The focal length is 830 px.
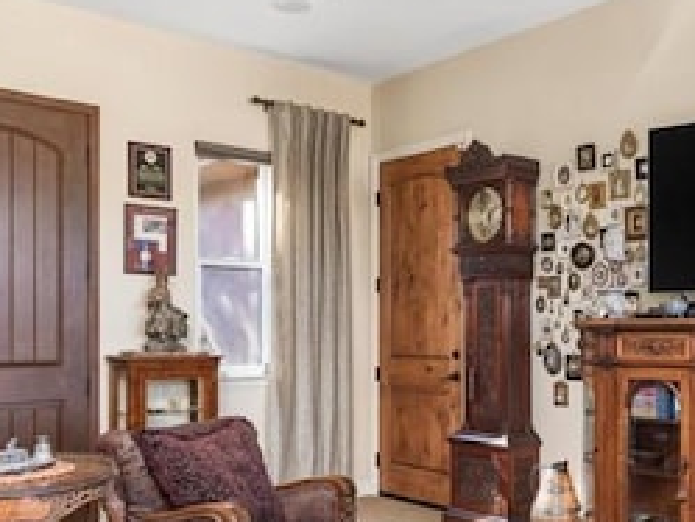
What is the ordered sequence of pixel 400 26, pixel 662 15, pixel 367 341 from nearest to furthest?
1. pixel 662 15
2. pixel 400 26
3. pixel 367 341

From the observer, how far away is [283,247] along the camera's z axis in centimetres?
544

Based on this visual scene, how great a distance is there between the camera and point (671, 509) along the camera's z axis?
3.45 metres

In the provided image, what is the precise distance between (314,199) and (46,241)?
5.45 ft

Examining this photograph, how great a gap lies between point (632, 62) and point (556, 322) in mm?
1440

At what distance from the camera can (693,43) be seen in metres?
4.01

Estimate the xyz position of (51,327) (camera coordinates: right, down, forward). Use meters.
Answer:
(-1.55, 0.38, 4.71)

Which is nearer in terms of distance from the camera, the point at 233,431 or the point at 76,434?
the point at 233,431

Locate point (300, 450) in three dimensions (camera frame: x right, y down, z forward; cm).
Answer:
(-28, 123, 535)

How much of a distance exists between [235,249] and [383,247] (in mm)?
1014

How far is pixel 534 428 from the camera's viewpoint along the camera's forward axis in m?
4.64

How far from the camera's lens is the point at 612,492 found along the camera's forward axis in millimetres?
3628

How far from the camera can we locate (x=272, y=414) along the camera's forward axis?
5.37 meters

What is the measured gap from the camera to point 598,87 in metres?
4.47

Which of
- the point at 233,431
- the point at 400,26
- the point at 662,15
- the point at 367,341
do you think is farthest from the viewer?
the point at 367,341

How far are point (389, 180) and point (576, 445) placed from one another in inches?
91.4

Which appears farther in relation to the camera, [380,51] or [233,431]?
[380,51]

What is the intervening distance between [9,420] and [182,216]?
149 cm

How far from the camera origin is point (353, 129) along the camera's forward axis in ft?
19.7

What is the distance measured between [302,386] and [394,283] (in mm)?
950

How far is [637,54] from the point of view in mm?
4272

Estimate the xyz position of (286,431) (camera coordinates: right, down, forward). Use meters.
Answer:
(-0.37, 1.10, 5.35)
